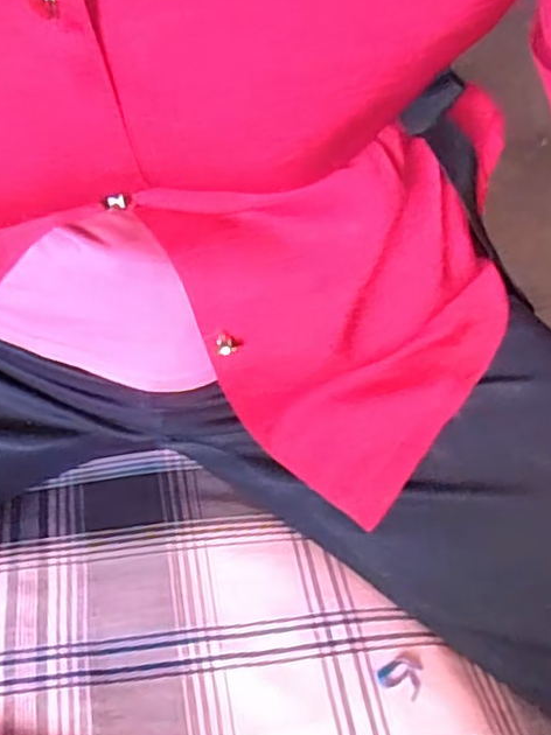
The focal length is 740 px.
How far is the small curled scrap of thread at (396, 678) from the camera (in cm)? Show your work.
Edges: (376, 672), (420, 689)
Physical span ≈ 2.4 cm
Apparent span = √((420 − 376)² + (689 − 672)²) = 47 px
Depth = focal length × physical span / apparent span = 740 × 2.4 / 47 = 37.8 cm
